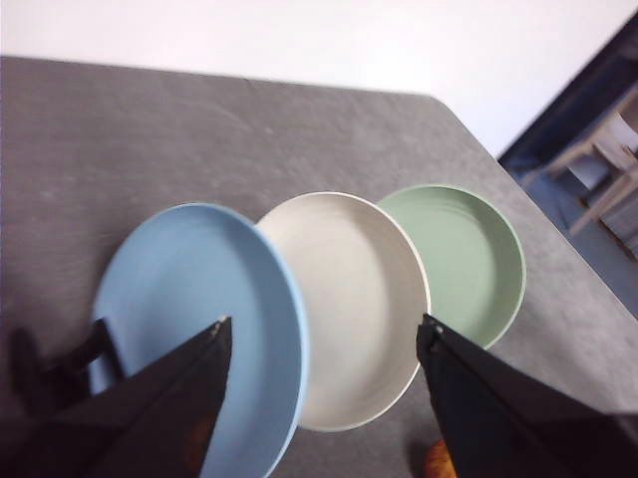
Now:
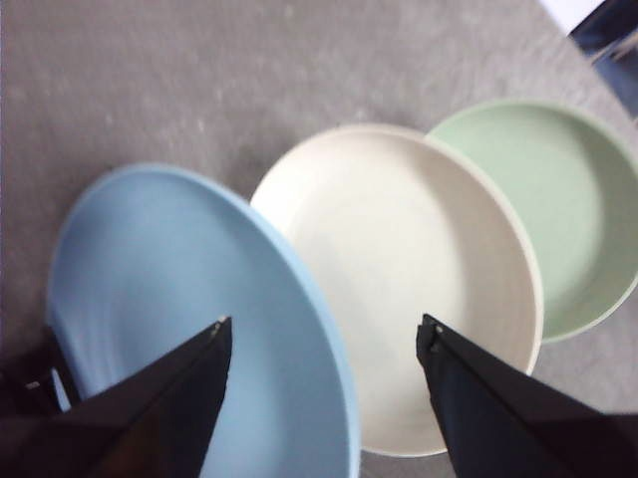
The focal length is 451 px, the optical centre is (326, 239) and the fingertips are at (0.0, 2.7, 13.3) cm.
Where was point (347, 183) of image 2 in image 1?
[310, 232]
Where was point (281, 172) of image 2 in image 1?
[265, 226]
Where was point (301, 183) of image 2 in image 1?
[279, 233]
